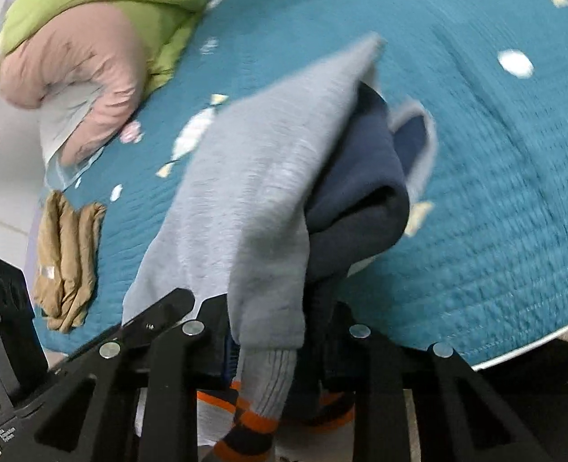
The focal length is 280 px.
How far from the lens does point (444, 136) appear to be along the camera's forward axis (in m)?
0.210

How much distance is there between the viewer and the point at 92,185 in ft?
1.911

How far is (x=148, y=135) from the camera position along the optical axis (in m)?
0.480

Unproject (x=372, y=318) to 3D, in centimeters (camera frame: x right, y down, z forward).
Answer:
(6.9, 6.9, 20.3)

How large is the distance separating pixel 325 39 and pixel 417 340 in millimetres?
374

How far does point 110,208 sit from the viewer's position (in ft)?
1.573

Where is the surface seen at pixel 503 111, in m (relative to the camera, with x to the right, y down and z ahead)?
(0.206, -0.104, 0.180)

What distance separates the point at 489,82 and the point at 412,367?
279 millimetres

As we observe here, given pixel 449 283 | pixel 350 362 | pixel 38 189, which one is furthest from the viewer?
pixel 38 189

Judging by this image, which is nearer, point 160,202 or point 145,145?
point 160,202

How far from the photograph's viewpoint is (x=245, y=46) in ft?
1.344

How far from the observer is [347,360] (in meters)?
0.068

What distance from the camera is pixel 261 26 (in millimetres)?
409

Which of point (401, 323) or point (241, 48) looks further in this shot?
point (241, 48)

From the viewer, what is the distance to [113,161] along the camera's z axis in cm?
54.8

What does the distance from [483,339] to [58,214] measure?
0.676 metres

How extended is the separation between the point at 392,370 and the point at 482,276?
0.540ft
